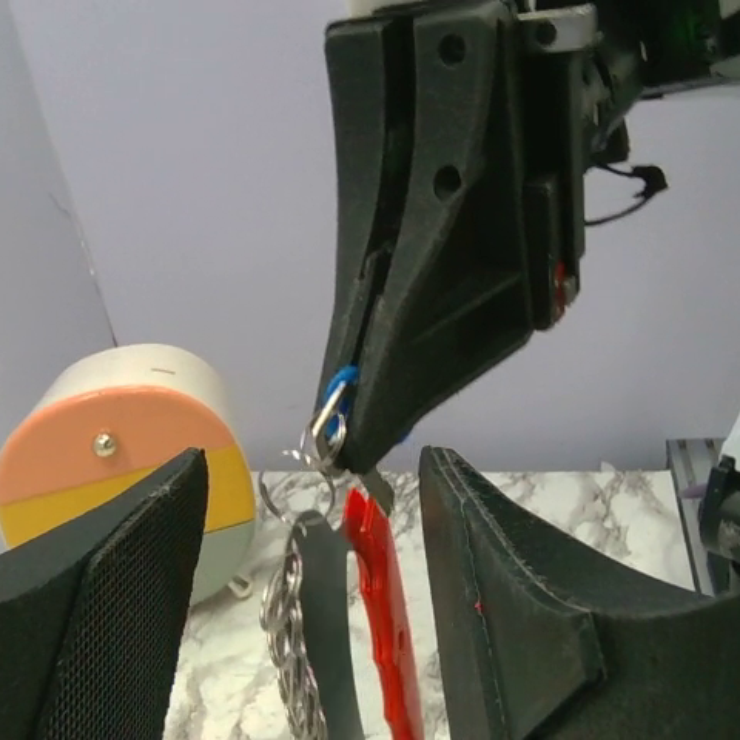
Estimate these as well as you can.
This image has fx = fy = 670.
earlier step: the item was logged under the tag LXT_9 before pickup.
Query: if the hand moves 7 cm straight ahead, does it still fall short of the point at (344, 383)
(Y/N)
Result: N
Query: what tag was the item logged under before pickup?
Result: it was logged under LXT_9.
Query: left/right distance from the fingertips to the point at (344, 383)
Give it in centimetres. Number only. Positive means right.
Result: 0.7
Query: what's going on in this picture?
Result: a black robot gripper reaches down from above holding some metal rings with a chain and a red piece hanging below, while another gripper's dark fingers sit in the foreground over a marble-patterned surface.
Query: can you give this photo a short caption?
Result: two robot grippers meeting around a dangling bunch of rings and chain.
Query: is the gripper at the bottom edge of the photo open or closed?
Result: it's open, with a clear gap between its two fingers.
